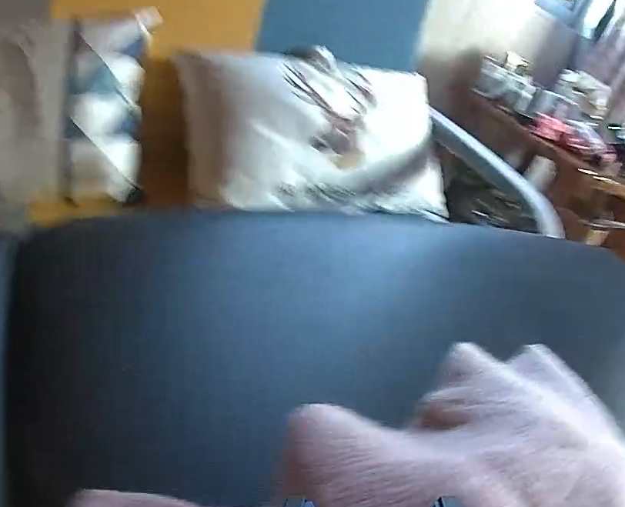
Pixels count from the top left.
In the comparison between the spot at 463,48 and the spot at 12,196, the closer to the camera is the spot at 12,196.
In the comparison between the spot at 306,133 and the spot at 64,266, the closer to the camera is the spot at 64,266.
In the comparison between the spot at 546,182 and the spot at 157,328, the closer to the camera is the spot at 157,328.
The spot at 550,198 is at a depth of 1.140 metres.
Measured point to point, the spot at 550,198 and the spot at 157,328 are 1.125 metres apart.
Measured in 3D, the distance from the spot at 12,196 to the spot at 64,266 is 0.408 metres.
